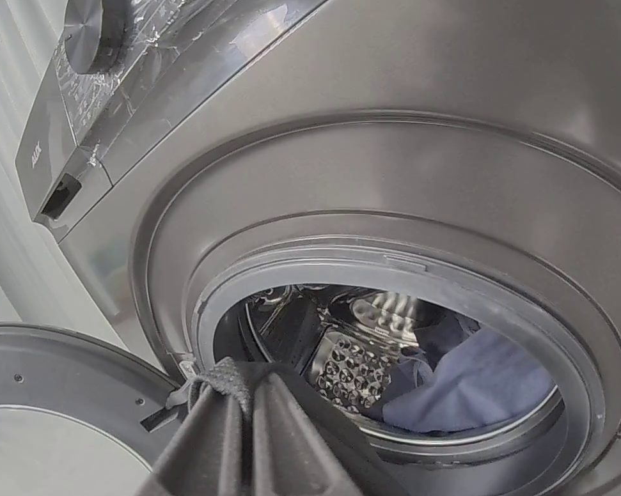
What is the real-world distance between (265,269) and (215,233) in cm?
4.4

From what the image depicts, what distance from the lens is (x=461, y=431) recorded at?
0.37 m

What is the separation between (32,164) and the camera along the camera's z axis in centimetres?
25.8

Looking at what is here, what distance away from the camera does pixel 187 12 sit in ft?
0.38

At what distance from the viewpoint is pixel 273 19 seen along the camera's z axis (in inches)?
4.37

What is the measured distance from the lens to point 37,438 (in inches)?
10.06

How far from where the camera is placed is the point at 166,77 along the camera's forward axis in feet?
0.47

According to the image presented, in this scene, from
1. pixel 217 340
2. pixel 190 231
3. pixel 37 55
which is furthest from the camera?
pixel 37 55

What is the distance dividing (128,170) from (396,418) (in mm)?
415

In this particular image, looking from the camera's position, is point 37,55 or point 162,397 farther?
point 37,55

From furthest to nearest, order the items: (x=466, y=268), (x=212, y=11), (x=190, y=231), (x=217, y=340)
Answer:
(x=217, y=340) → (x=190, y=231) → (x=466, y=268) → (x=212, y=11)

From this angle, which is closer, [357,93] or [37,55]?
[357,93]

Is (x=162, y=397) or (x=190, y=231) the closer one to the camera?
(x=190, y=231)

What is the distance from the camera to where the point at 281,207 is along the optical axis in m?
0.18

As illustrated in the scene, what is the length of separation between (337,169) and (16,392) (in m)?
0.37

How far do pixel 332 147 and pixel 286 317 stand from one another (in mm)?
465

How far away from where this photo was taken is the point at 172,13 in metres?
0.12

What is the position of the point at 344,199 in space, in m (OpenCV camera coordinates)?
(0.017, -0.023, 0.160)

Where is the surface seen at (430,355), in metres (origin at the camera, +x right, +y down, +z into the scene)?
(0.168, 0.149, 0.457)

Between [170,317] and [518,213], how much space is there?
0.29 m

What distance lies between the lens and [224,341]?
0.992 feet

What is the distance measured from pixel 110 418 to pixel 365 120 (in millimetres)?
359

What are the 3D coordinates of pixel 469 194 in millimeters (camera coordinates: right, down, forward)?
(67, -20, 135)
